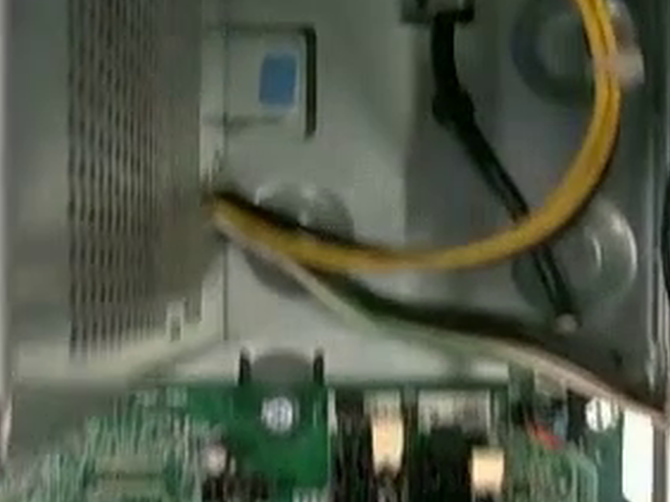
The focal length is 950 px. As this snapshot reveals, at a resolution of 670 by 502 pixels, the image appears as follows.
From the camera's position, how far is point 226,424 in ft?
0.70

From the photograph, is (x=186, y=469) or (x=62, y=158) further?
(x=186, y=469)

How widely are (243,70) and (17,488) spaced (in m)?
0.11

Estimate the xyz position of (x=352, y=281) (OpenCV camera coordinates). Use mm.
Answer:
(4, 7, 206)

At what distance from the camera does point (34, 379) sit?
8.0 centimetres

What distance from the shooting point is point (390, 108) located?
22.7 cm

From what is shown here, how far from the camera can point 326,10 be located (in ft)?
0.75

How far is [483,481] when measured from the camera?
19.2 cm

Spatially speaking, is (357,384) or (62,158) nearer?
(62,158)

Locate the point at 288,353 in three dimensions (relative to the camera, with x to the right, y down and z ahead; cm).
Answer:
(-1.1, 2.4, 22.4)

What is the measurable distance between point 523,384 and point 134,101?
12.5 centimetres

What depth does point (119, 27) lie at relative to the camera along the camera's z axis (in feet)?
0.38

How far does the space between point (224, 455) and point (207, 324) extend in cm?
3.4

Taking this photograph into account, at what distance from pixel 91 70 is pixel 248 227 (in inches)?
3.90

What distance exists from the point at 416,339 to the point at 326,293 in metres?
0.02

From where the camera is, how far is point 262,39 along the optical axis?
0.23m

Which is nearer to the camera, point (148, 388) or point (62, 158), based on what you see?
point (62, 158)

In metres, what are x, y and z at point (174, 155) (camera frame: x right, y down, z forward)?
(-0.026, -0.015, 0.157)

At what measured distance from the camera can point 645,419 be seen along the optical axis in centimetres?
22.1

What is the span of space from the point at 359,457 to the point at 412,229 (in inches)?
2.19

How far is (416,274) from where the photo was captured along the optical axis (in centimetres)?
22.4
